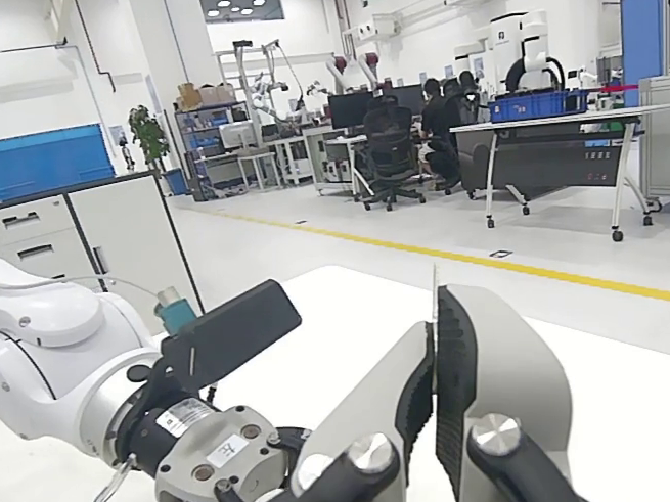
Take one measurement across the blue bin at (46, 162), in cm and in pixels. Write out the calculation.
Real size ≈ 25.3 cm
Edge pixels: (37, 134), (48, 191)
Size in the image = √((48 - 37)² + (191 - 134)²) = 58 px
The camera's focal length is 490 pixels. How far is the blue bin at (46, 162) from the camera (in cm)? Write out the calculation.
Distance from the camera = focal length · real size / size in the image = 490 · 25.3 / 58 = 213.7 cm
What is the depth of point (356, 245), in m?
4.074
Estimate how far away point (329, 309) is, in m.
0.764
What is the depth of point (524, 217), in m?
3.989
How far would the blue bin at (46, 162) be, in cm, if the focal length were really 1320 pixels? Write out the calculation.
Distance from the camera = focal length · real size / size in the image = 1320 · 25.3 / 58 = 575.8 cm
